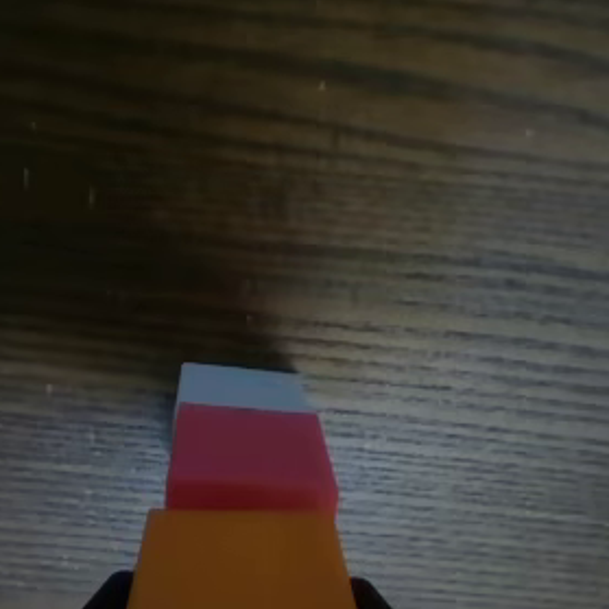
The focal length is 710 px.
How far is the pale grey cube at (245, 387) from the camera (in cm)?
14.5
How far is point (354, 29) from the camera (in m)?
0.132
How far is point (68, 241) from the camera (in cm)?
14.4
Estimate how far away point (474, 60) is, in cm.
13.4
